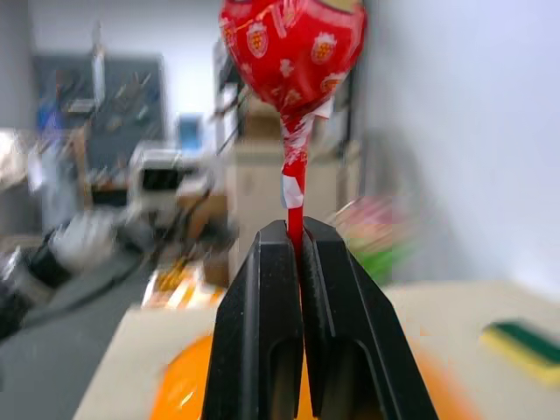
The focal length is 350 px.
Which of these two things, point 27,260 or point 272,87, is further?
point 27,260

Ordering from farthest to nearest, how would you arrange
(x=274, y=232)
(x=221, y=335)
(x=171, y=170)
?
(x=171, y=170)
(x=274, y=232)
(x=221, y=335)

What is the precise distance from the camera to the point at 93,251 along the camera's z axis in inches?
14.09

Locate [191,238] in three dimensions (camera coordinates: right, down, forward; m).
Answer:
(-0.085, 0.031, 0.355)

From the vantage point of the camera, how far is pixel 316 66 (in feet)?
0.280

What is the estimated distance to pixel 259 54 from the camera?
88mm

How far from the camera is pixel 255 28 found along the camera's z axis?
8.6cm

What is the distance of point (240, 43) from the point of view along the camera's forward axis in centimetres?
8.9

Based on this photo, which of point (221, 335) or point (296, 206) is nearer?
point (221, 335)

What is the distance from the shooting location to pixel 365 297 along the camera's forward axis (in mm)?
64

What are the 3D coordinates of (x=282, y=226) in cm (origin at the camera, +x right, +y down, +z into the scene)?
(0.2, 0.4, 8.5)

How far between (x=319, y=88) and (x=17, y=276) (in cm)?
40.6

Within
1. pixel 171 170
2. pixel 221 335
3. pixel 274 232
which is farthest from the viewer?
pixel 171 170

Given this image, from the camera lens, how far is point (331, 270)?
2.67 inches

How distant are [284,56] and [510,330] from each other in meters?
0.584

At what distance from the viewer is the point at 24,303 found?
36.5 centimetres

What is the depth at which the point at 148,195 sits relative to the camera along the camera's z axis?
0.343 metres

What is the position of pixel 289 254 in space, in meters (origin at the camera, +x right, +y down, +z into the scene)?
(0.003, 0.010, 0.072)

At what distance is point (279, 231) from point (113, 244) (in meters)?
0.322

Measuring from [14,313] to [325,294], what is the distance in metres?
0.425

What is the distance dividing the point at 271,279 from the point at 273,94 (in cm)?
5.0

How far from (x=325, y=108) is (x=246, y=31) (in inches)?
1.10

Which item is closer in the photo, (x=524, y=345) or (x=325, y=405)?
(x=325, y=405)
